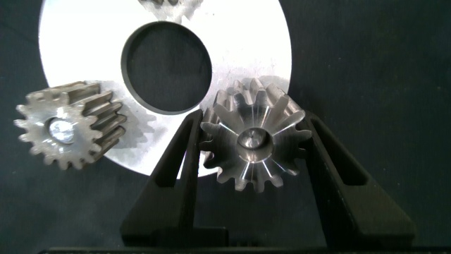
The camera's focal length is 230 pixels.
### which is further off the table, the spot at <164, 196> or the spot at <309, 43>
spot at <164, 196>

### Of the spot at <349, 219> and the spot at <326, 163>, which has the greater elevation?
spot at <349, 219>

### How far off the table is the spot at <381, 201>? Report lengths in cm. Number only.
7.7

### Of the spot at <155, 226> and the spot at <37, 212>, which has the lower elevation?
spot at <37, 212>

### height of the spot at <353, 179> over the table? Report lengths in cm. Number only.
6.4

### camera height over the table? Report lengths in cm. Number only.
13.5

